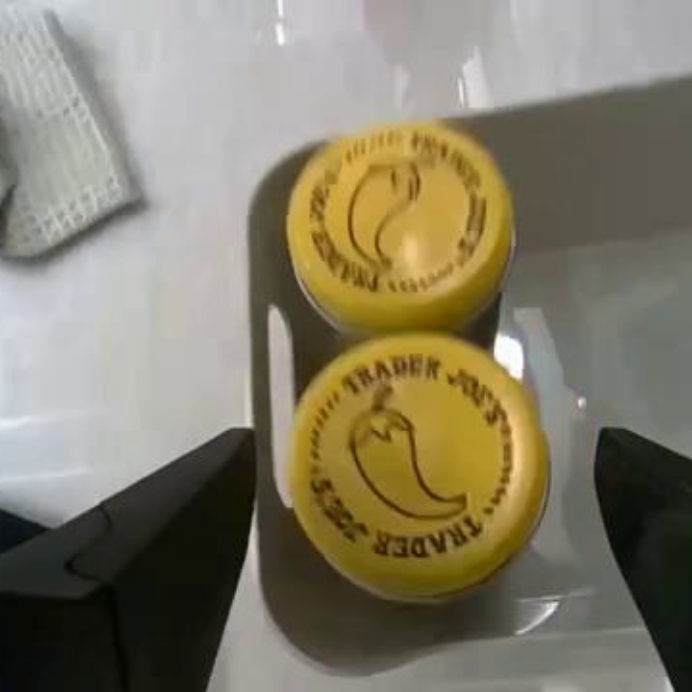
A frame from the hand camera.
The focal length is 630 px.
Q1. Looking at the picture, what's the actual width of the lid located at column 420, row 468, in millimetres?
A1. Approx. 46 millimetres

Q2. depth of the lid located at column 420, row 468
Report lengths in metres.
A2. Approx. 0.112 metres

